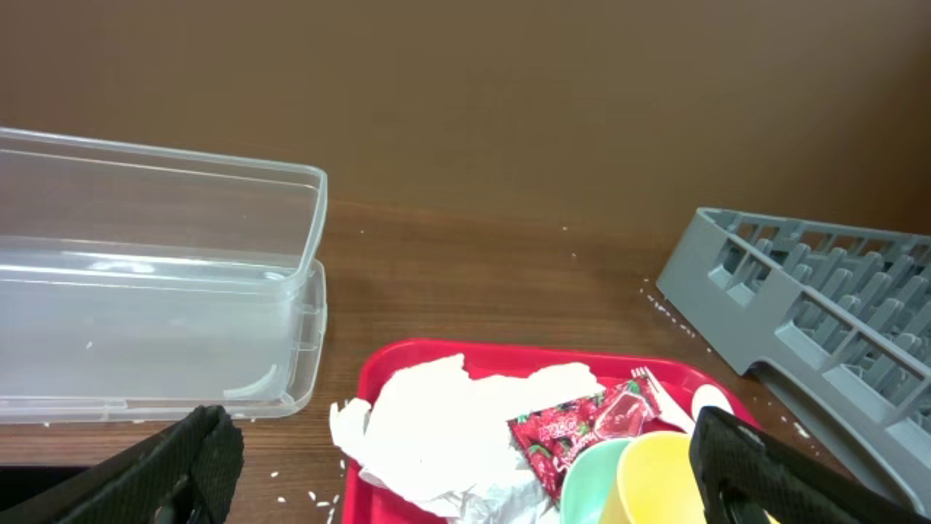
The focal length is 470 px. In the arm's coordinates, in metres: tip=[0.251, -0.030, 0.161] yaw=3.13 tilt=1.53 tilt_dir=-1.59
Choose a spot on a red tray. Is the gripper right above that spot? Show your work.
Red tray: at (370, 497)
Where the gripper would land: below the image
Offset right in the image ≈ -0.019 m
Offset up in the image ≈ 0.100 m
Image right, in the arm's axes = (cos(yaw), sin(yaw)) = (cos(3.13), sin(3.13)) = (-1.000, 0.012)
Image up, in the arm's axes = (-sin(yaw), cos(yaw)) = (-0.012, -1.000)
Move = offset right · image right + offset up · image up = -0.019 · (-1.000, 0.012) + 0.100 · (-0.012, -1.000) = (0.018, -0.100) m
Target = tip + move = (0.251, -0.030) + (0.018, -0.100) = (0.269, -0.130) m
Length of the move = √(0.018² + (-0.100)²) = 0.102 m
Lined up (within 0.02 m)? 0.102 ≥ 0.02, so no
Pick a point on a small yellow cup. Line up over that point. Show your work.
Small yellow cup: at (655, 497)
Where the gripper would land: below the image
Offset right in the image ≈ 0.106 m
Offset up in the image ≈ 0.066 m
Image right, in the arm's axes = (cos(yaw), sin(yaw)) = (cos(3.13), sin(3.13)) = (-1.000, 0.012)
Image up, in the arm's axes = (-sin(yaw), cos(yaw)) = (-0.012, -1.000)
Move = offset right · image right + offset up · image up = 0.106 · (-1.000, 0.012) + 0.066 · (-0.012, -1.000) = (-0.107, -0.065) m
Target = tip + move = (0.251, -0.030) + (-0.107, -0.065) = (0.144, -0.095) m
Length of the move = √((-0.107)² + (-0.065)²) = 0.125 m
Lined up before moving (within 0.02 m)? 0.125 ≥ 0.02, so no
